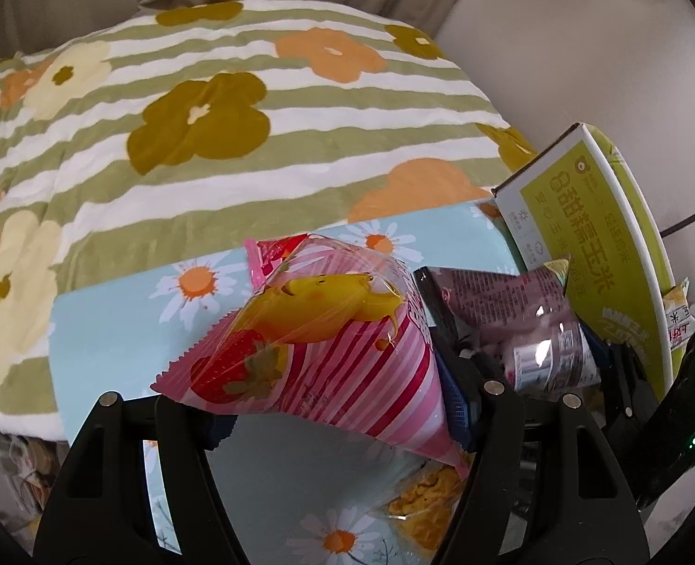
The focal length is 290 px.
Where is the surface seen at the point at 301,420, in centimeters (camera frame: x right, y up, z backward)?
(-2.6, -8.1, -15.2)

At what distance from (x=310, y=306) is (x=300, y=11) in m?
0.952

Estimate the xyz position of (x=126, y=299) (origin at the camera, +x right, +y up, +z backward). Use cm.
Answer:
(-13.9, -1.4, -14.3)

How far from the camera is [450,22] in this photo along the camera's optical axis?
0.791 m

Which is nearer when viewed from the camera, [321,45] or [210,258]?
[210,258]

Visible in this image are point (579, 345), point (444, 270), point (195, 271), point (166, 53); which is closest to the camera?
point (579, 345)

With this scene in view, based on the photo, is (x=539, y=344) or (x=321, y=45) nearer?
(x=539, y=344)

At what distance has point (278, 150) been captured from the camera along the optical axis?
1.379ft

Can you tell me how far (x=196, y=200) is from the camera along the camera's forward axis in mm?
341

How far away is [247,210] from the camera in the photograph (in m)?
0.364

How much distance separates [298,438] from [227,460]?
4.4 centimetres

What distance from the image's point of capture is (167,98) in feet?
1.238

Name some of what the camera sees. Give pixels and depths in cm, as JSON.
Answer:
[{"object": "striped floral blanket", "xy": [201, 133], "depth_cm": 37.9}, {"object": "pink striped snack bag", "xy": [332, 344], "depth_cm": 7.9}, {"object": "purple bag", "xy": [528, 325], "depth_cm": 14.6}, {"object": "light blue daisy cloth", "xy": [122, 320], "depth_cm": 13.5}]

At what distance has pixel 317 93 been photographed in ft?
1.606

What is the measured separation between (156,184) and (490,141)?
680 millimetres

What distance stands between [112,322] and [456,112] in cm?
79.0

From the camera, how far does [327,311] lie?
0.081 metres

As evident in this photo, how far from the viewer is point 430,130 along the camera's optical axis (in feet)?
1.790
